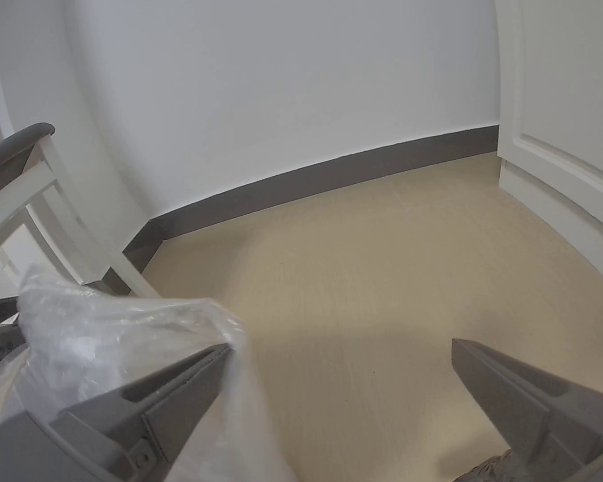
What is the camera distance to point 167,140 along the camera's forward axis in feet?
1.98

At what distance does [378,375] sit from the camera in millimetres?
258

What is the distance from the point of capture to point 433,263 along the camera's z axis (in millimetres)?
358

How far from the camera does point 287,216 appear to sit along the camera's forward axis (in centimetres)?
64.9

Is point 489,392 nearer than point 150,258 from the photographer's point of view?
Yes

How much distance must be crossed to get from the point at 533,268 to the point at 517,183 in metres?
0.23

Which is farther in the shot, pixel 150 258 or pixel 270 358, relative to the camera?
pixel 150 258

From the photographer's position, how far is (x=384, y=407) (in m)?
0.23

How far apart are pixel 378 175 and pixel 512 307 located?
0.51 meters

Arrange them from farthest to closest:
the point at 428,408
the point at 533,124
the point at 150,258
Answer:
1. the point at 150,258
2. the point at 533,124
3. the point at 428,408

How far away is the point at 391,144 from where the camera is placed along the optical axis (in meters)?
0.60

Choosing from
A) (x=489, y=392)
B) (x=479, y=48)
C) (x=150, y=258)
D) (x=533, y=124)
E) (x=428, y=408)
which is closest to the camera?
(x=489, y=392)

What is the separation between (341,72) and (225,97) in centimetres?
30.4

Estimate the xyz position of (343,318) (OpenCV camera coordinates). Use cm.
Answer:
(6.2, 12.1, 34.4)

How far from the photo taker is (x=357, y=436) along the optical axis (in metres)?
0.21

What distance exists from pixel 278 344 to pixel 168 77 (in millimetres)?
688

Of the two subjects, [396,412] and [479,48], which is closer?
[396,412]

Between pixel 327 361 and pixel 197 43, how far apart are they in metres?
0.74

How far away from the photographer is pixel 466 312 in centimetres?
26.9

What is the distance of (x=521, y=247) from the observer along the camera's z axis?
0.983ft

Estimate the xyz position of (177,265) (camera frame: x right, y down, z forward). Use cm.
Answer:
(-36.1, 7.3, 64.2)

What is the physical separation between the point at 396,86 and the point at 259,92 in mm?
361

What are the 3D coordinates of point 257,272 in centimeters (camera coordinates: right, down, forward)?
(-9.5, 6.9, 50.2)
